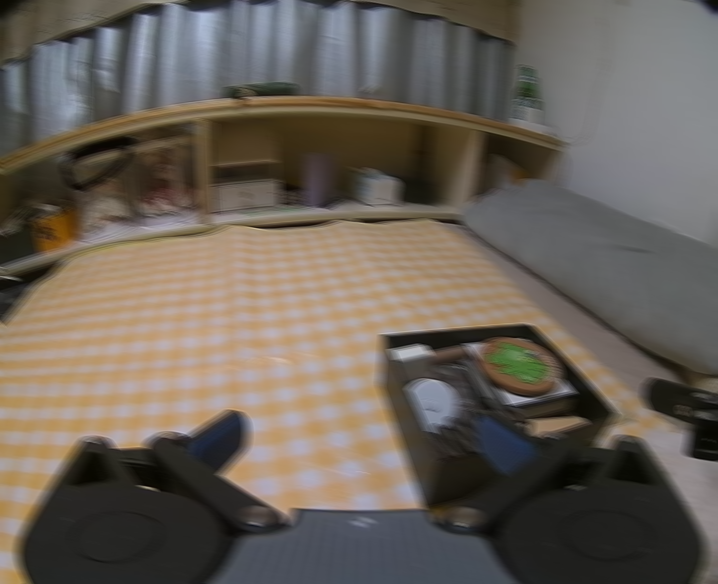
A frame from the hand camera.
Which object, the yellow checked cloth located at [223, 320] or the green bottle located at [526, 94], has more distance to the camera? The green bottle.
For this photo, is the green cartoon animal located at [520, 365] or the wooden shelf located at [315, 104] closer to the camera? The green cartoon animal.
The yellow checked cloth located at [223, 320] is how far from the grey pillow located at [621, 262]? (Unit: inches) Approximately 28.0 inches.
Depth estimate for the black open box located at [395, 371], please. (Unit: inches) Approximately 12.7 inches.
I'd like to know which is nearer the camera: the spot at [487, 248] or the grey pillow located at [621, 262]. The grey pillow located at [621, 262].
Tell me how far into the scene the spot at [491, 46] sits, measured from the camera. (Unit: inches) Approximately 39.9 inches.
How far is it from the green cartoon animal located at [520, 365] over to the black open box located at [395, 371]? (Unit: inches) Approximately 5.5 inches.
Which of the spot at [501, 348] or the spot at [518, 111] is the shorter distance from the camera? The spot at [501, 348].
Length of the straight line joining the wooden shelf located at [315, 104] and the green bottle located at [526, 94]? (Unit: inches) Approximately 29.9 inches.
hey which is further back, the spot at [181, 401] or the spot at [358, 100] The spot at [358, 100].
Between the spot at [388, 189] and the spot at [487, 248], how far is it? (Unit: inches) Approximately 12.0 inches.
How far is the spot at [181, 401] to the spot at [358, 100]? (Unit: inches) Approximately 27.6 inches.
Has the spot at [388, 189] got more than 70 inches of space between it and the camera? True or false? False.
